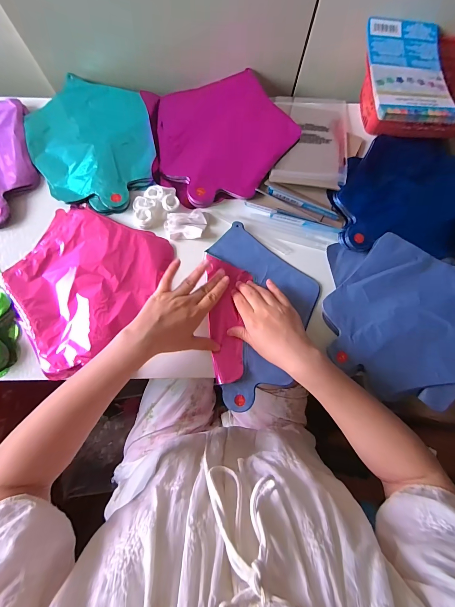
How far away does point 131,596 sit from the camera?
0.186 meters

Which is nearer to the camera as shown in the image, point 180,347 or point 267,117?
point 180,347

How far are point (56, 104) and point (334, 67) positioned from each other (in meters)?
0.540

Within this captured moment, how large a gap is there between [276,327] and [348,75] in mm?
562

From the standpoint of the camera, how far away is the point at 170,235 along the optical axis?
1.425 ft

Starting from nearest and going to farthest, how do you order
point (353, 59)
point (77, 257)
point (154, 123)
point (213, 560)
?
point (213, 560), point (77, 257), point (154, 123), point (353, 59)

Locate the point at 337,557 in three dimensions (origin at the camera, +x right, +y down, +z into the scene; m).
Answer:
(0.086, 0.198, 0.214)

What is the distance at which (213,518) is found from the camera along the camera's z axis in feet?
0.775

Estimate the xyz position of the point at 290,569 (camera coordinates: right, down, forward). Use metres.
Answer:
(0.047, 0.199, 0.206)

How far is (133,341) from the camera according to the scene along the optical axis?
32.4 cm

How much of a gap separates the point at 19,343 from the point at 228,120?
494mm

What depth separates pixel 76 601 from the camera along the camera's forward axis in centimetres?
19.0

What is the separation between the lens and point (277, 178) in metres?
0.456

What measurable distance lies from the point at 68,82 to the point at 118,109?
114 millimetres

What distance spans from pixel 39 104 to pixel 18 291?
352mm

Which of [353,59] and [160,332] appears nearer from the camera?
[160,332]

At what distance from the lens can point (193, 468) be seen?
0.308m

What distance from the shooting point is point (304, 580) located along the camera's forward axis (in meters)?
0.198

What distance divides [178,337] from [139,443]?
0.884 feet

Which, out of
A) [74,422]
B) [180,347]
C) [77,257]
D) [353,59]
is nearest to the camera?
[74,422]

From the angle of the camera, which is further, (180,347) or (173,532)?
(180,347)

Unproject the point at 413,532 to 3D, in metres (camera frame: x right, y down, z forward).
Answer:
(0.171, 0.211, 0.253)

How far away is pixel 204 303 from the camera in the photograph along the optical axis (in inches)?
15.06
